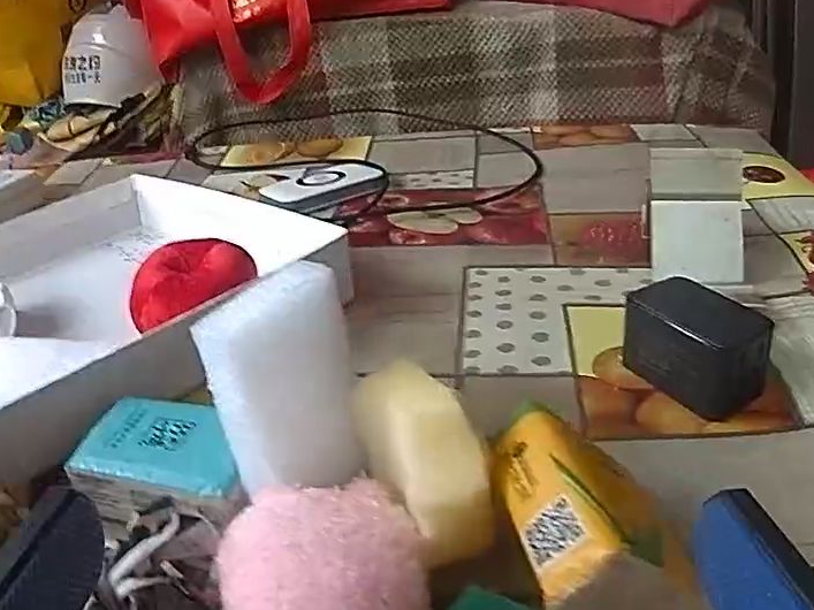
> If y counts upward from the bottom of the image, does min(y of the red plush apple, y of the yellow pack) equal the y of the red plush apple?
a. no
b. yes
a.
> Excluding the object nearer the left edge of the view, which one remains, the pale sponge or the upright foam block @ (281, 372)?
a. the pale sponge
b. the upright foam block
a.
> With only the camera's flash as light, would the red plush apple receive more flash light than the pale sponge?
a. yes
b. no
b.
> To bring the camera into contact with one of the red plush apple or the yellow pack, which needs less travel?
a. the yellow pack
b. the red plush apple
a.
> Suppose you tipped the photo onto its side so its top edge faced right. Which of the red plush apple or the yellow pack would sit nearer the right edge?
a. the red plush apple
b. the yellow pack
a.
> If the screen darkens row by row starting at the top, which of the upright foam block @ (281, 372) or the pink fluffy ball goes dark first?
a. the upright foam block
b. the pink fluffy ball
a.
